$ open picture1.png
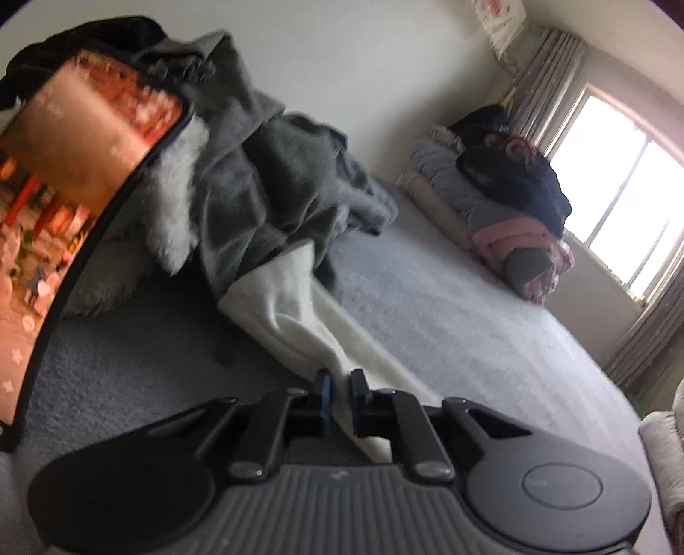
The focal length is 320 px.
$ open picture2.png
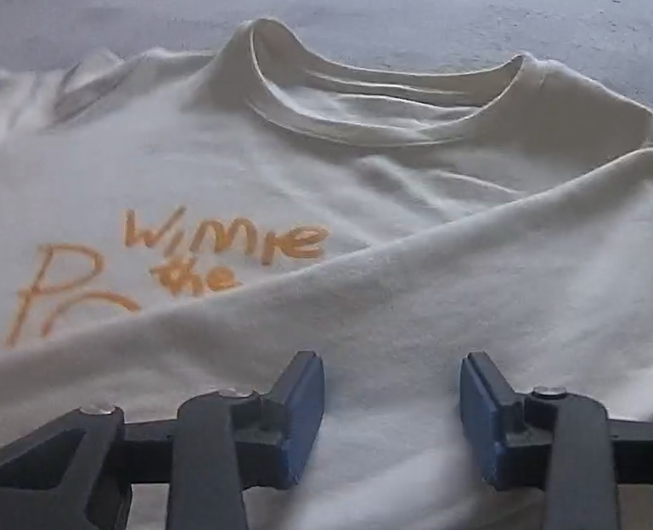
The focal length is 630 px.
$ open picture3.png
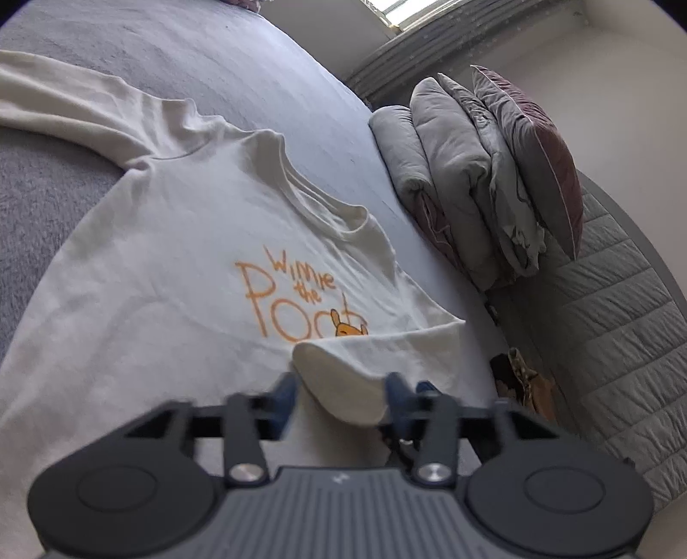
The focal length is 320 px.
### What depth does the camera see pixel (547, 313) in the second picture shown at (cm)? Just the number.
17.9

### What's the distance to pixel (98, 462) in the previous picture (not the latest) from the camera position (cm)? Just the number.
7.8

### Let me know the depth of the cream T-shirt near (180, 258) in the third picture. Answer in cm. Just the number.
17.3

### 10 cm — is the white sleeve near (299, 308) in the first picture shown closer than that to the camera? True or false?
false

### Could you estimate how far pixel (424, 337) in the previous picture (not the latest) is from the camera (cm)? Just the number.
17.7

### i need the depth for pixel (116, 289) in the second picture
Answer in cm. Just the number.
20.2

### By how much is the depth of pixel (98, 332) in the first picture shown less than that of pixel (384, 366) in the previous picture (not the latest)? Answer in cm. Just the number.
4.7

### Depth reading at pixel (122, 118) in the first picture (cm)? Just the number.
8.0

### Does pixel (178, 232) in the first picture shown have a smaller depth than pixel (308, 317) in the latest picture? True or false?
true

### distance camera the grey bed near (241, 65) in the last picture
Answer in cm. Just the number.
42.3

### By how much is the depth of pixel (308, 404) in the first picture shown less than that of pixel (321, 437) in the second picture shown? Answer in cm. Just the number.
5.4

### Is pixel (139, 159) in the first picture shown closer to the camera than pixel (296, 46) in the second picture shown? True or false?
true

